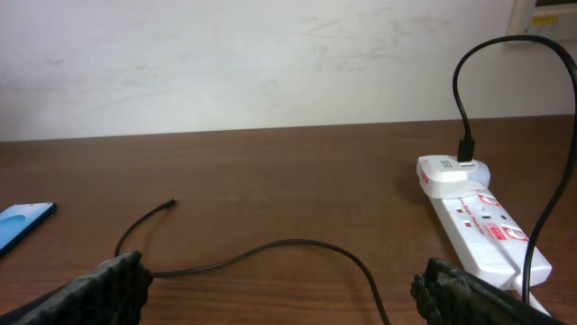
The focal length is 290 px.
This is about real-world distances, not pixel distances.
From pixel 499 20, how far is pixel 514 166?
0.876ft

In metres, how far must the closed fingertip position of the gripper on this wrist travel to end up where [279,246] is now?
0.244

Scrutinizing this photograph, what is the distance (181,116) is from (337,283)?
1.642 ft

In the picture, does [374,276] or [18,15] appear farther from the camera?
[18,15]

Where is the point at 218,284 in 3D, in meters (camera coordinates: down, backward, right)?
(0.124, -0.294, -0.068)

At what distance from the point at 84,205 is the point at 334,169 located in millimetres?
387

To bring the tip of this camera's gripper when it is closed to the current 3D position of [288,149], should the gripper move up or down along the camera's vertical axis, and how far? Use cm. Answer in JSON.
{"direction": "up", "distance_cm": 5.8}

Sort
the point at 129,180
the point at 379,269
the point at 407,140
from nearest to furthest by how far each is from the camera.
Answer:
the point at 379,269, the point at 129,180, the point at 407,140

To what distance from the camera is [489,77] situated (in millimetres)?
551

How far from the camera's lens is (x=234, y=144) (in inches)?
22.76

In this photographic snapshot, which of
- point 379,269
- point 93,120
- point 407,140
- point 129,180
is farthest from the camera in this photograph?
point 93,120

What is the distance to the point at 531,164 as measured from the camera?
0.428 meters

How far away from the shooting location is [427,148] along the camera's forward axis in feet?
1.626

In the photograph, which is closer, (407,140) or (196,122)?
(407,140)

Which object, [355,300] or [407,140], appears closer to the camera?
[355,300]

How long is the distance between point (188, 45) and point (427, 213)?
50.7cm

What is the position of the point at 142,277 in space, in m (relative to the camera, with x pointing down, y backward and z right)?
(0.037, -0.093, -0.046)

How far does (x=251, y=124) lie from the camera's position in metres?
0.636

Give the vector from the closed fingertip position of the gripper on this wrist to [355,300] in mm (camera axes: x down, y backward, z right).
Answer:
(91, -171, 64)

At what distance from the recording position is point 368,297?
266 millimetres

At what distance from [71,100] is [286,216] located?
0.579 meters

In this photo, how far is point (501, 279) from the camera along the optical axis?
9.77 inches

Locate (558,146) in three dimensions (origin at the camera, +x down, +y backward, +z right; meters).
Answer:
(-0.024, -0.464, 0.436)

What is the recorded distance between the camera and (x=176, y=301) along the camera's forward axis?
28.1 centimetres

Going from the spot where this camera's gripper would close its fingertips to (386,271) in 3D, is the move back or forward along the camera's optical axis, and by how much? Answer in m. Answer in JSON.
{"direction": "forward", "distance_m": 0.195}

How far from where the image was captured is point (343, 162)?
478 mm

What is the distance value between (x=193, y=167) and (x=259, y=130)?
0.569 feet
